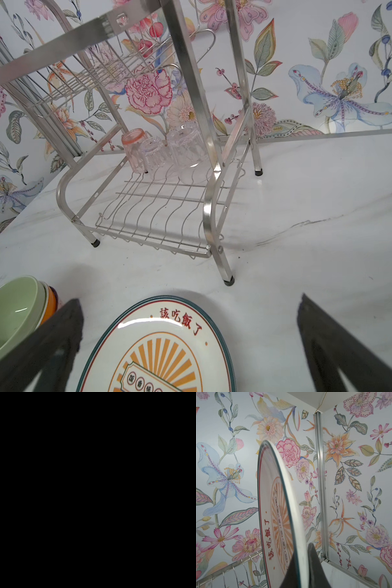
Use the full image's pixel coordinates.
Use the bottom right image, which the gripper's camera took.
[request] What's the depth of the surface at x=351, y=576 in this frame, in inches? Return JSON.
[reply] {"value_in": 23.7}
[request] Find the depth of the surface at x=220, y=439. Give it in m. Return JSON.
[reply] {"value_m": 0.433}
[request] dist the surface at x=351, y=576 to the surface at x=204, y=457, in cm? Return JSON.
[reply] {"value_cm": 86.9}
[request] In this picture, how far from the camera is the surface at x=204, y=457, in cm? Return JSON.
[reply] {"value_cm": 40.8}
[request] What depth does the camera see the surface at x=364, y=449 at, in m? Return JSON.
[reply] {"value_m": 0.543}
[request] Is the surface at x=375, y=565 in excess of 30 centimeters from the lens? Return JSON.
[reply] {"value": true}
